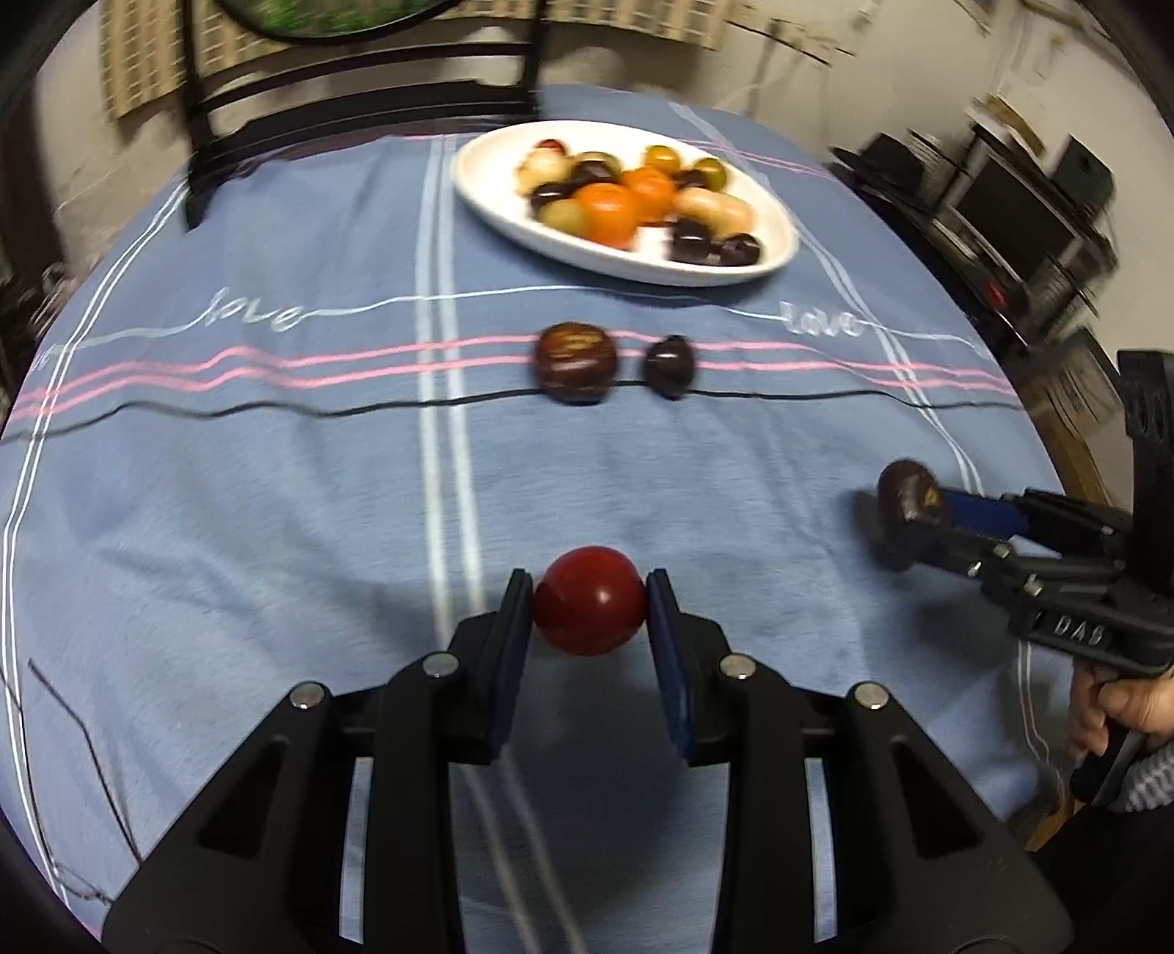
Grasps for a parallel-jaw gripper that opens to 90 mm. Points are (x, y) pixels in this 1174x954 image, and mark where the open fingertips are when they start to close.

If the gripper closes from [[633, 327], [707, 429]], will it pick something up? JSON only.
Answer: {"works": true}

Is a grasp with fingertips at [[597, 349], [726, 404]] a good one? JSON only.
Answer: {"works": false, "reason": "blocked"}

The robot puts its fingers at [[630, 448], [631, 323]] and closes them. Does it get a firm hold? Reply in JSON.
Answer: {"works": false, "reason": "slips"}

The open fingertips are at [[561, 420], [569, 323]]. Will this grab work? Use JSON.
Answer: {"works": true}

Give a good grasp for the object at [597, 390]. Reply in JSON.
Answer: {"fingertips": [[565, 316], [586, 432]]}

